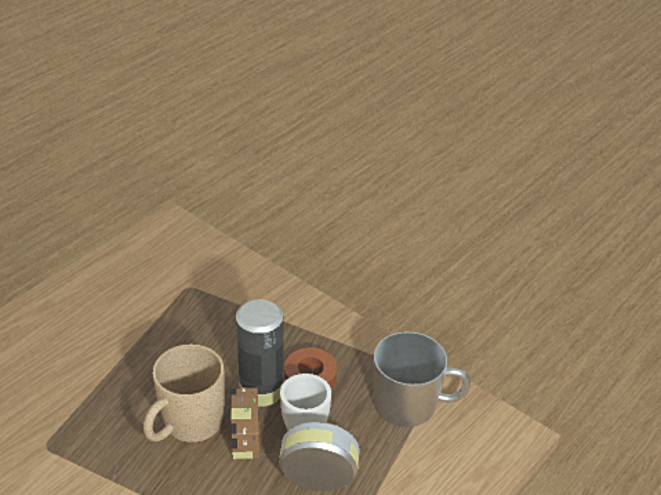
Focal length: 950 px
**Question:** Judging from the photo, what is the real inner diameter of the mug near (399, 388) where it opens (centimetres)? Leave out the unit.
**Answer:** 8.1

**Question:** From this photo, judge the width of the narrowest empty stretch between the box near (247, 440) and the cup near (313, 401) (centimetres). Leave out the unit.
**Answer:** 2.6

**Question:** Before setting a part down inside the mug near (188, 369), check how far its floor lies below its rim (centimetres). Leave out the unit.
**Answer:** 8.3

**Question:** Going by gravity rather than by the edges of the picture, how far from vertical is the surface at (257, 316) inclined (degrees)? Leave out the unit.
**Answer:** 90

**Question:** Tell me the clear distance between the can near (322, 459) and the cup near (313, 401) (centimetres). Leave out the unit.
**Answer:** 3.2

